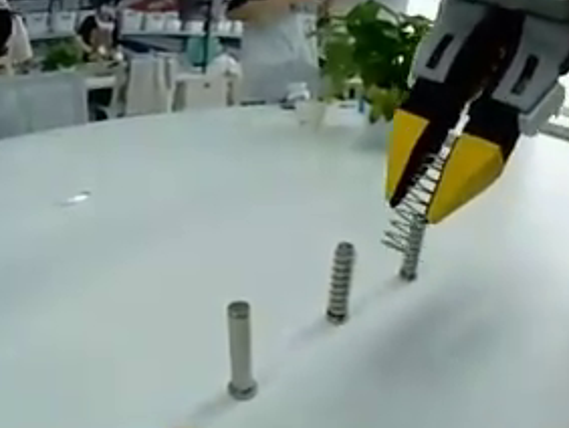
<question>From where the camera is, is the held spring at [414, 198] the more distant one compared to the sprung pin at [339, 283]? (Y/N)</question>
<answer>N.</answer>
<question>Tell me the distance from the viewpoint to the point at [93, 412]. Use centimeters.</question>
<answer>20.2 cm.</answer>
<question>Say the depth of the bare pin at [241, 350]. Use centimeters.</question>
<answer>21.3 cm.</answer>
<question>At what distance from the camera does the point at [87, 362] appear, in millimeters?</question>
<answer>240 mm.</answer>
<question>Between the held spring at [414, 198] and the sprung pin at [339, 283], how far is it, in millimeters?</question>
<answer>96 mm.</answer>
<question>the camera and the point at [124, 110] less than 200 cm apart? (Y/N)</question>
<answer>N.</answer>
